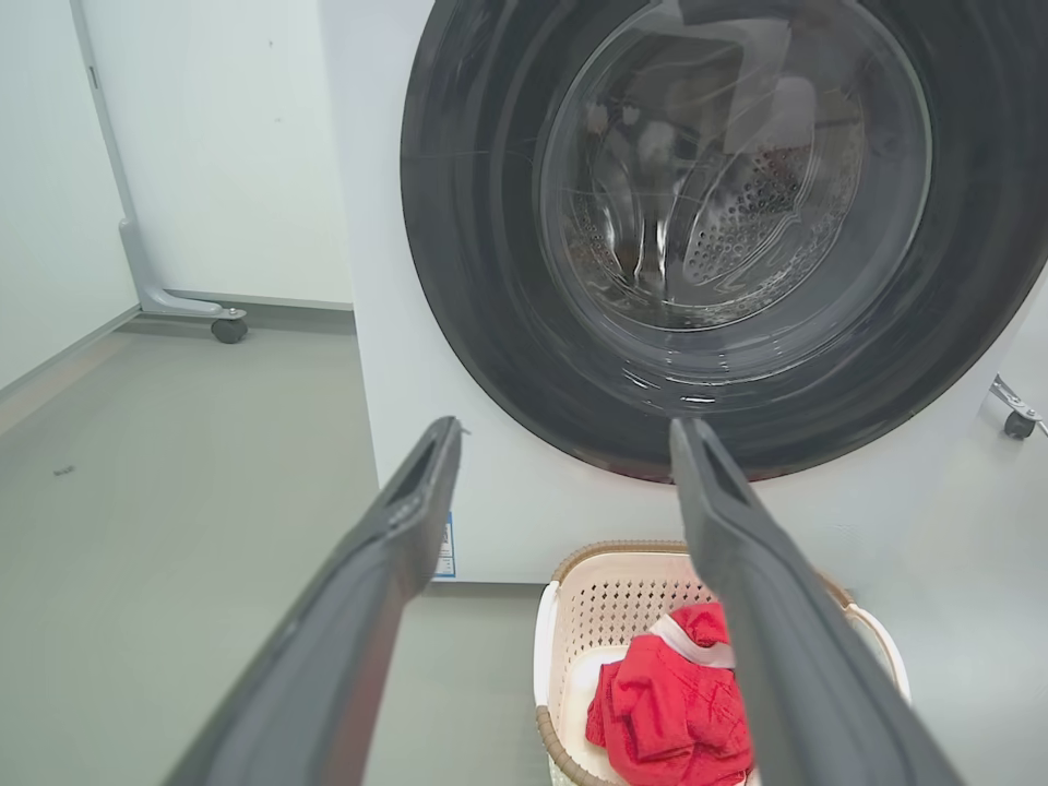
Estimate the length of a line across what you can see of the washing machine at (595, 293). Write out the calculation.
Actual size ~ 55.4 cm
Opposite edges: (354, 293), (1032, 293)
Size in the image = 1032 - 354 = 678 px
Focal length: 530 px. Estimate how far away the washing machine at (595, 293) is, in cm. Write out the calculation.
Depth = focal length * actual size / size in the image = 530 * 55.4 / 678 = 43.3 cm
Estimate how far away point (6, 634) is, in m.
0.564
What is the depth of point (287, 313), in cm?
127.6
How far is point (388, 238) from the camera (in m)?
0.413
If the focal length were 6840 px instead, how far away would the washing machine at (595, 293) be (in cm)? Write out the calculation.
Depth = focal length * actual size / size in the image = 6840 * 55.4 / 678 = 558.9 cm
